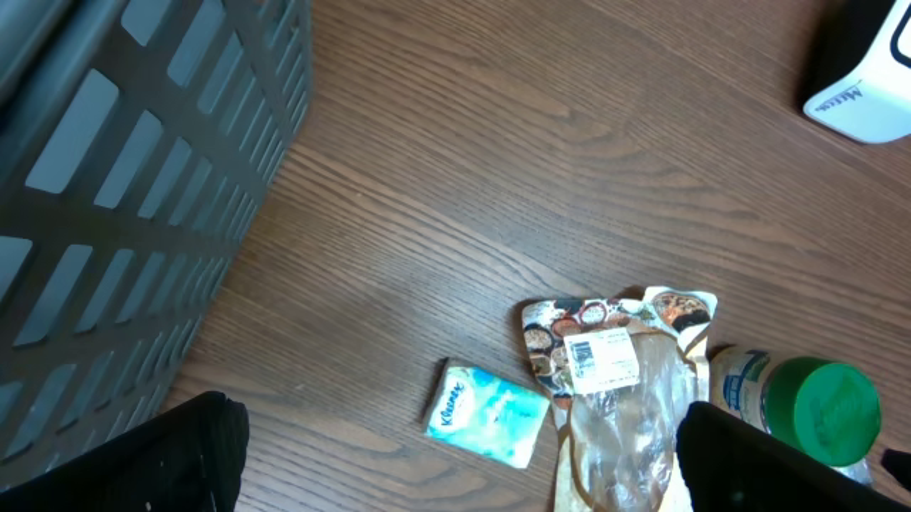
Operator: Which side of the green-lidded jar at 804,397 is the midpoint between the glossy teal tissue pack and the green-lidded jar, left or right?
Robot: Left.
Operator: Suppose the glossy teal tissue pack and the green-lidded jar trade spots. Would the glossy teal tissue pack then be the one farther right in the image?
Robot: Yes.
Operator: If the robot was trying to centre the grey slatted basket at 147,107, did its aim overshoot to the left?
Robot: No.
